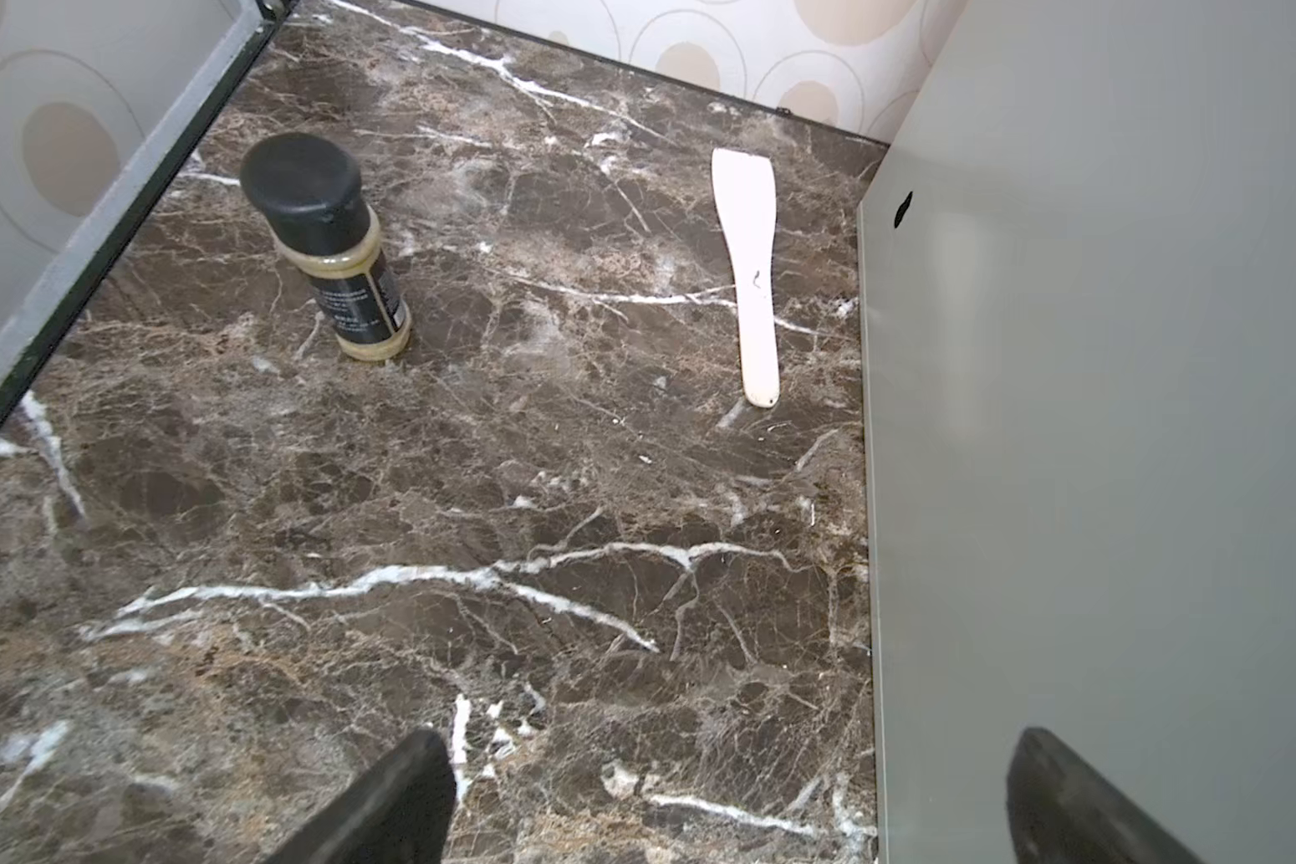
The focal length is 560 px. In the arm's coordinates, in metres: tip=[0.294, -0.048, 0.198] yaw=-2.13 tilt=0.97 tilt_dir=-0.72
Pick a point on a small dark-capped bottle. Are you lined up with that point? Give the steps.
Small dark-capped bottle: pixel (302, 172)
Where the gripper would land if it went straight down: (623, 770)
Gap right in the picture ≈ -0.151 m
Gap up in the picture ≈ 0.198 m
Picture right, in the arm's axes = (cos(yaw), sin(yaw)) = (cos(-2.13), sin(-2.13)) = (-0.531, -0.848)
Picture up, in the arm's axes = (-sin(yaw), cos(yaw)) = (0.848, -0.531)
Move = gap right × picture right + gap up × picture up = -0.151 × (-0.531, -0.848) + 0.198 × (0.848, -0.531) = (0.248, 0.023) m
Target = tip + move = (0.294, -0.048) + (0.248, 0.023) = (0.542, -0.025) m
Distance to move = √(0.248² + 0.023²) = 0.249 m
Lined up (within 0.02 m)? 0.249 ≥ 0.02, so no
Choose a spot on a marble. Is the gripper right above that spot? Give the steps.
Marble: pixel (274, 553)
Where the gripper would land if it went straight down: (623, 770)
Gap right in the picture ≈ -0.168 m
Gap up in the picture ≈ 0.085 m
Picture right, in the arm's axes = (cos(yaw), sin(yaw)) = (cos(-2.13), sin(-2.13)) = (-0.531, -0.848)
Picture up, in the arm's axes = (-sin(yaw), cos(yaw)) = (0.848, -0.531)
Move = gap right × picture right + gap up × picture up = -0.168 × (-0.531, -0.848) + 0.085 × (0.848, -0.531) = (0.161, 0.097) m
Target = tip + move = (0.294, -0.048) + (0.161, 0.097) = (0.455, 0.049) m
Distance to move = √(0.161² + 0.097²) = 0.188 m
Lined up (within 0.02 m)? 0.188 ≥ 0.02, so no
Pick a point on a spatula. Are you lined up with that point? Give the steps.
Spatula: pixel (742, 172)
Where the gripper would land if it went straight down: (623, 770)
Gap right in the picture ≈ 0.061 m
Gap up in the picture ≈ 0.383 m
Picture right, in the arm's axes = (cos(yaw), sin(yaw)) = (cos(-2.13), sin(-2.13)) = (-0.531, -0.848)
Picture up, in the arm's axes = (-sin(yaw), cos(yaw)) = (0.848, -0.531)
Move = gap right × picture right + gap up × picture up = 0.061 × (-0.531, -0.848) + 0.383 × (0.848, -0.531) = (0.292, -0.255) m
Target = tip + move = (0.294, -0.048) + (0.292, -0.255) = (0.586, -0.303) m
Distance to move = √(0.292² + (-0.255)²) = 0.388 m
Lined up (within 0.02 m)? 0.388 ≥ 0.02, so no
